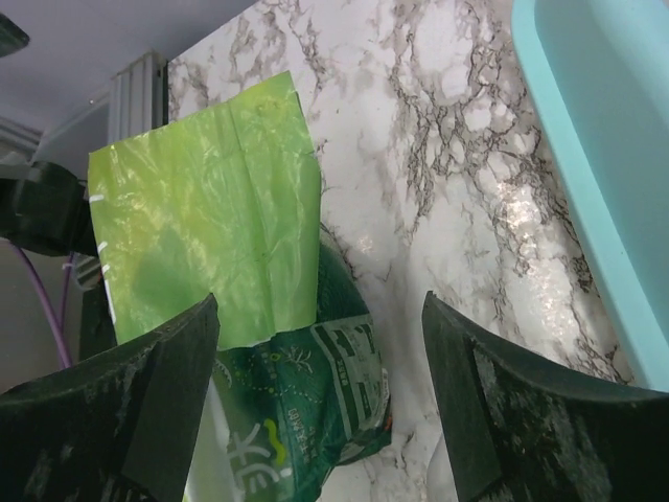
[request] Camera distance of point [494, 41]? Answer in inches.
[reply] The depth is 13.7 inches.
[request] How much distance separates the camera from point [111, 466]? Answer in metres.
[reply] I'd say 0.077 metres.
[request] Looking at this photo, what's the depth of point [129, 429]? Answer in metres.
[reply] Its depth is about 0.084 metres.
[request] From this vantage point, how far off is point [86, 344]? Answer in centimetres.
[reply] The camera is 50.6 centimetres from point [86, 344].
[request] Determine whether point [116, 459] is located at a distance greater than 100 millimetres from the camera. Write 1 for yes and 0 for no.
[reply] 0
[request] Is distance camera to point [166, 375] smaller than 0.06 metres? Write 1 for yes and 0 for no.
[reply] 0
